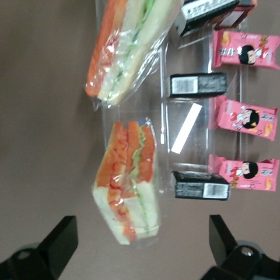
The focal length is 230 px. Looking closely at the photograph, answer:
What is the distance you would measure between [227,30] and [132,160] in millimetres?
314

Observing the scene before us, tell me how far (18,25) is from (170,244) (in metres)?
0.495

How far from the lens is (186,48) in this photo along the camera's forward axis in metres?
0.405

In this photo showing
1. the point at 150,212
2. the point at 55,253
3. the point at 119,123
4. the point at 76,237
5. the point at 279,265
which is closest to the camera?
the point at 279,265

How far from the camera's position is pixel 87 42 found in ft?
1.341

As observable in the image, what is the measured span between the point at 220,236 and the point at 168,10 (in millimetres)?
160

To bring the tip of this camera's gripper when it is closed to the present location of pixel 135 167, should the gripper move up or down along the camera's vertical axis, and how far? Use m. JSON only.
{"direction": "up", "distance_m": 0.030}

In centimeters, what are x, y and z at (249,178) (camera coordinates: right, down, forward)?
(18.7, 6.5, 36.7)

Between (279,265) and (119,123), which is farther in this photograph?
(119,123)

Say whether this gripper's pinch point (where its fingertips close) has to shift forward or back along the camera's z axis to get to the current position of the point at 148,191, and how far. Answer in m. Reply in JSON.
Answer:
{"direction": "forward", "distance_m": 0.024}

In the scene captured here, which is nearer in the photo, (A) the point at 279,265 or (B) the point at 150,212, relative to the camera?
(A) the point at 279,265

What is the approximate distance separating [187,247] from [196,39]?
407 mm

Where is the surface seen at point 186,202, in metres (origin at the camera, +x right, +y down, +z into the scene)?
(0.094, 0.125, 0.442)

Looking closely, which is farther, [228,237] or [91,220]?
[91,220]

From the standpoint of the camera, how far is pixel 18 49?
411mm

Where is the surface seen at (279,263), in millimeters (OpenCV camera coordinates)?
(59, 53, 90)

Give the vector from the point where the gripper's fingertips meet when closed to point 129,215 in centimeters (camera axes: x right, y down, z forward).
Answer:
(-1.4, 1.6, 5.4)

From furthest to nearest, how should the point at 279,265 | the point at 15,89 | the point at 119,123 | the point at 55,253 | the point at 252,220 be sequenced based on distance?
1. the point at 252,220
2. the point at 15,89
3. the point at 119,123
4. the point at 55,253
5. the point at 279,265

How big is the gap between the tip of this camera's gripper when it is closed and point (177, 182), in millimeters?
142

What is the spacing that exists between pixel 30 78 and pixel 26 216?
25.7cm

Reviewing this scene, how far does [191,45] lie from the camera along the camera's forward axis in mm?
405

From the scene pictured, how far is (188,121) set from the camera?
1.379 feet

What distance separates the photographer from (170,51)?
0.406m

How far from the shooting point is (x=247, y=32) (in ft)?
1.330

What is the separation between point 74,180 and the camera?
17.19 inches

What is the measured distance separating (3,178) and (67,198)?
0.398 ft

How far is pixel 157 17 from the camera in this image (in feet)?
0.568
